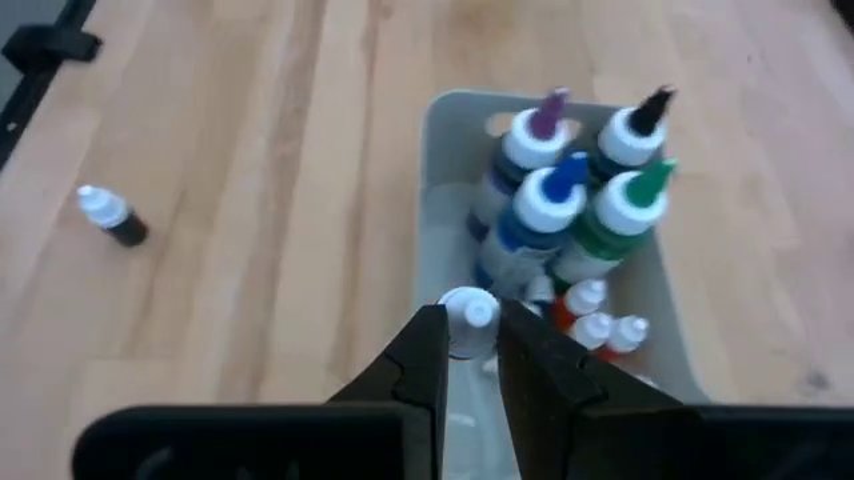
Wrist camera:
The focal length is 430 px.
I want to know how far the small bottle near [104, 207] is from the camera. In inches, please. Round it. 9 in
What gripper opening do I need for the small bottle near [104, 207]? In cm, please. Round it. 2 cm
